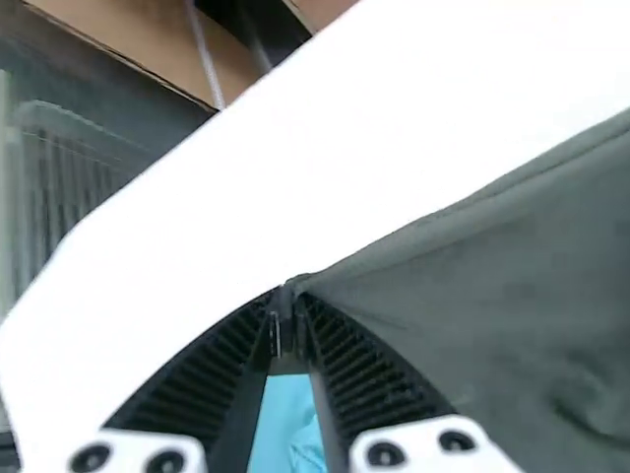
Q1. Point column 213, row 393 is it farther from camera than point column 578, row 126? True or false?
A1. false

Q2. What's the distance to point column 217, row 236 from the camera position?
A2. Roughly 364 millimetres from the viewpoint.

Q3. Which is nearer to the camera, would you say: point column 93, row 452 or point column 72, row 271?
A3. point column 93, row 452

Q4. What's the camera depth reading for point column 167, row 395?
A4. I'd say 87 millimetres.

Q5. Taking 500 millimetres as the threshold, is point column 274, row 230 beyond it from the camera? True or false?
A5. false

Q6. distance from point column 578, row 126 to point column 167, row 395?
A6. I'd say 268 millimetres.

